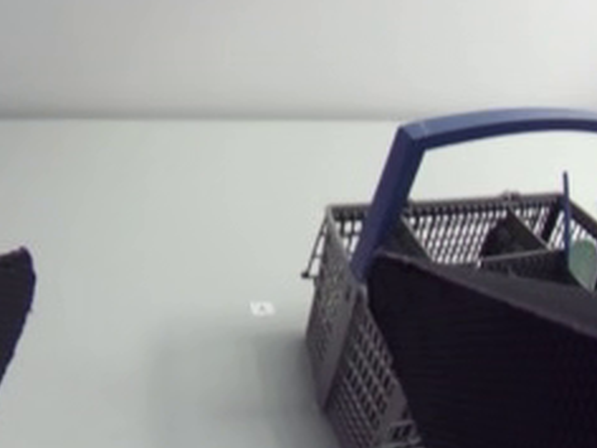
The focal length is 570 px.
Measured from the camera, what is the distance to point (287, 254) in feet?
1.769

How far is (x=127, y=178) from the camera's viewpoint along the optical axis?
0.608m

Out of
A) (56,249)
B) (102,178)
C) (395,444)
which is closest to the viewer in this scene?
(395,444)

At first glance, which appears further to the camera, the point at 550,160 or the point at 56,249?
the point at 550,160

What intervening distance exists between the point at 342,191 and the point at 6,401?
1.397 feet

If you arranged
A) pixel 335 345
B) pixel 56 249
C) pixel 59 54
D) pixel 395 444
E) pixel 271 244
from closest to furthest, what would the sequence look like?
pixel 395 444 < pixel 335 345 < pixel 56 249 < pixel 271 244 < pixel 59 54

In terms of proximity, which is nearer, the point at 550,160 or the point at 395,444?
the point at 395,444

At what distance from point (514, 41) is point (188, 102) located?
53.5 centimetres

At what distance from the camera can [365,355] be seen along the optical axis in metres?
0.320

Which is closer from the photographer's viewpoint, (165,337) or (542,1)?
(165,337)

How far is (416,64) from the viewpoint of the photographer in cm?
82.9

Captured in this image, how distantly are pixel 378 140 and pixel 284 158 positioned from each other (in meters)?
0.158

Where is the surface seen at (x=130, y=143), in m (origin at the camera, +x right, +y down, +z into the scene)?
(-0.207, -0.098, 0.680)

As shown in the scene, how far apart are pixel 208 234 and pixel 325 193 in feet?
0.507

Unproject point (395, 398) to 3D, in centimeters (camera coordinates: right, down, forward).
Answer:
(5.3, 9.2, 29.0)

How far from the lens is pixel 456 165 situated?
0.747 m

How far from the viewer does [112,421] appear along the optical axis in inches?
13.79

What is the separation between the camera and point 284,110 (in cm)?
80.9

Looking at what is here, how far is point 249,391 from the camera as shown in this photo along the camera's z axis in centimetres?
39.5

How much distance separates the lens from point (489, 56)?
0.860 meters

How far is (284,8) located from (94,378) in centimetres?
54.1

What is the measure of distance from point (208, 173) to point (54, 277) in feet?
0.785

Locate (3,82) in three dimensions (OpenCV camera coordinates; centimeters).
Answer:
(-38.8, -18.0, 66.8)
